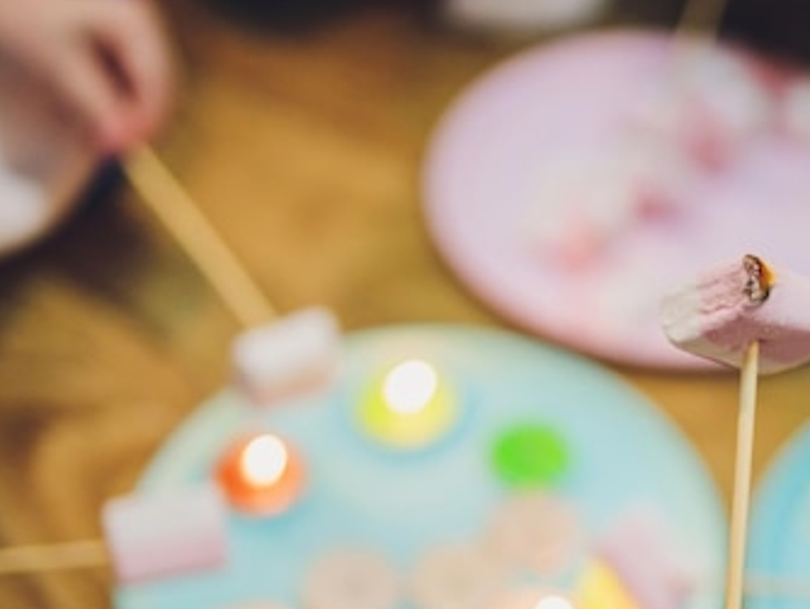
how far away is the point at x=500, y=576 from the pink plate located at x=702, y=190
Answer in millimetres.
196 millimetres

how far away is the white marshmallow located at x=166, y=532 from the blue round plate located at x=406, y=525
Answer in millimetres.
89 millimetres

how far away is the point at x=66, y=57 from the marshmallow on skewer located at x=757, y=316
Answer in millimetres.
291 millimetres

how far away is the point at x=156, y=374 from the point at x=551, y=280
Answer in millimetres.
145 millimetres

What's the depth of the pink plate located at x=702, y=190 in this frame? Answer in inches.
31.1 inches

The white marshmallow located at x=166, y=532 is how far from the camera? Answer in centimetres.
62.7 centimetres

